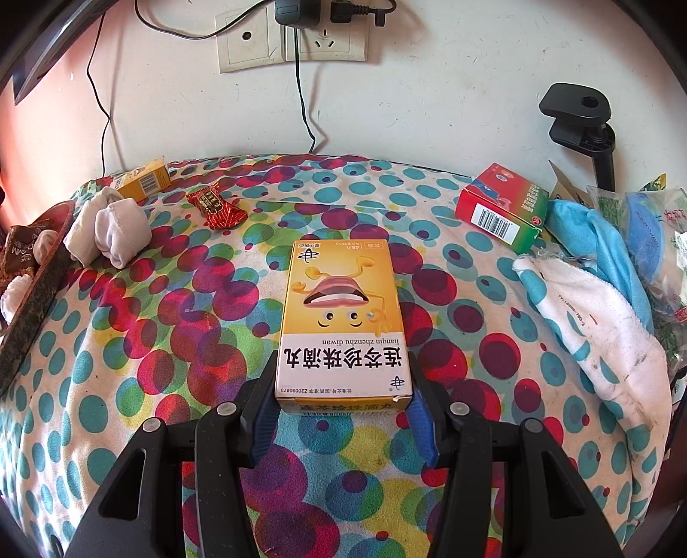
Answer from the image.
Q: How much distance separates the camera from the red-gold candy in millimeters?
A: 187
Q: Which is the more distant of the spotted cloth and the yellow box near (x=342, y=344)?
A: spotted cloth
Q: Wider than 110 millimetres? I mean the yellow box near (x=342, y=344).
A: No
